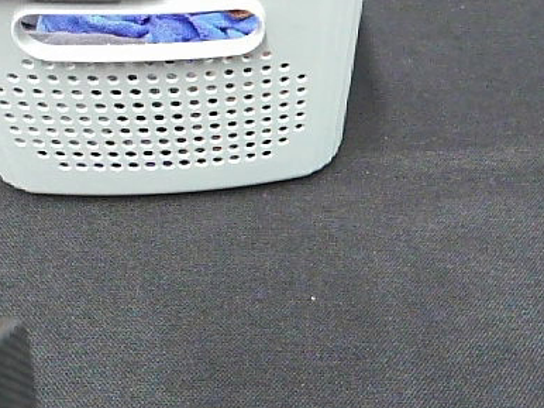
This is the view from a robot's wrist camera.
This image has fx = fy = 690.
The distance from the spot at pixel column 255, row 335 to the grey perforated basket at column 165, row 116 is 14 cm.
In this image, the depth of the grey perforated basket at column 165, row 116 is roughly 40 cm.
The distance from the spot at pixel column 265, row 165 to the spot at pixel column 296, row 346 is 12 cm.
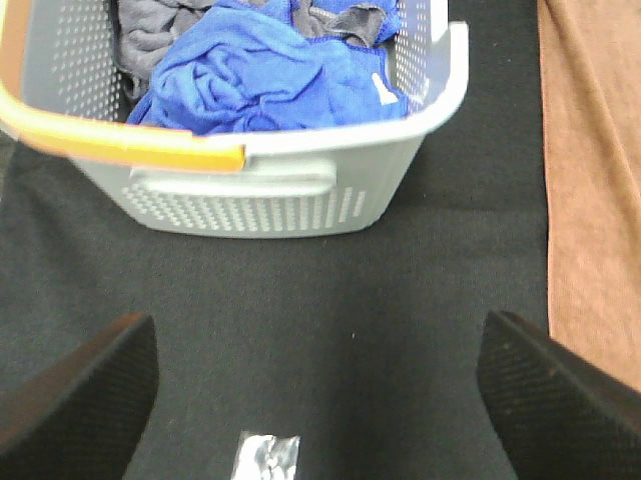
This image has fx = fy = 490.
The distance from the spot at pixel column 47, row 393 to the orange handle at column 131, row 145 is 19 cm.
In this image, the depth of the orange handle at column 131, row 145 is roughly 25 cm.
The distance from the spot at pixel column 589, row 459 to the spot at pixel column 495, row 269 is 37 cm.
